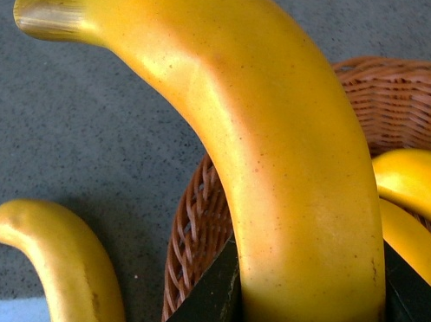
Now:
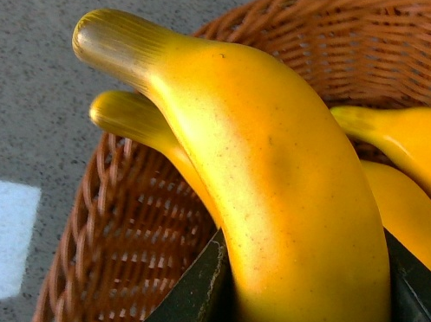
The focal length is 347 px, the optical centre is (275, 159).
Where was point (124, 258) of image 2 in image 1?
hidden
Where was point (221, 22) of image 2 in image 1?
hidden
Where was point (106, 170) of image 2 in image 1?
[183, 253]
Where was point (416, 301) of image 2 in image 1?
on the gripper
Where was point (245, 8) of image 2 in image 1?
hidden
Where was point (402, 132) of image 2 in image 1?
[389, 165]
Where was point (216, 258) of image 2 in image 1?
on the gripper
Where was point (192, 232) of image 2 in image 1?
hidden
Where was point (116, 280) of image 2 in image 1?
out of view
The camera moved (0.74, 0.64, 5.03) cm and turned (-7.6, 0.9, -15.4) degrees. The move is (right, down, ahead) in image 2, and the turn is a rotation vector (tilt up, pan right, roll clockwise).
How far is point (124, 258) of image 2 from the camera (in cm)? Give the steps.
In image 1: hidden, so can't triangulate
Estimated depth ≈ 14.7 cm
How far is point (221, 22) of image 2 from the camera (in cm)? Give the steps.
In image 1: hidden, so can't triangulate
Estimated depth ≈ 15.1 cm
